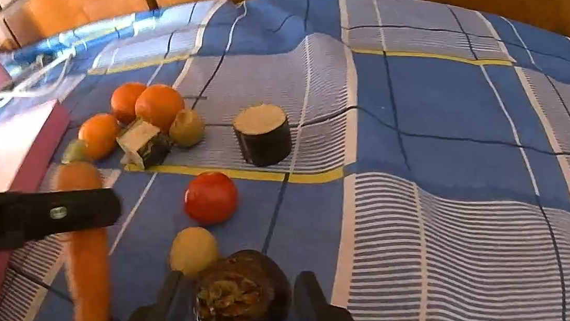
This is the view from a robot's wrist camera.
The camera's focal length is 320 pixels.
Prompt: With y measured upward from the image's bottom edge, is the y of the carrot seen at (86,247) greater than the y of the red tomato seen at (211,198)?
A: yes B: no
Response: B

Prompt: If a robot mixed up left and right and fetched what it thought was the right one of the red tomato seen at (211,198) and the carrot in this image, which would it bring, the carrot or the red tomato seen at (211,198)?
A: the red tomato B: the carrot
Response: B

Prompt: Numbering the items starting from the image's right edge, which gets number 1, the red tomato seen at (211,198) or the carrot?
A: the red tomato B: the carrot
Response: A

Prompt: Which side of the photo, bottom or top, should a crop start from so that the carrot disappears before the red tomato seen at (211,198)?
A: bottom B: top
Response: A

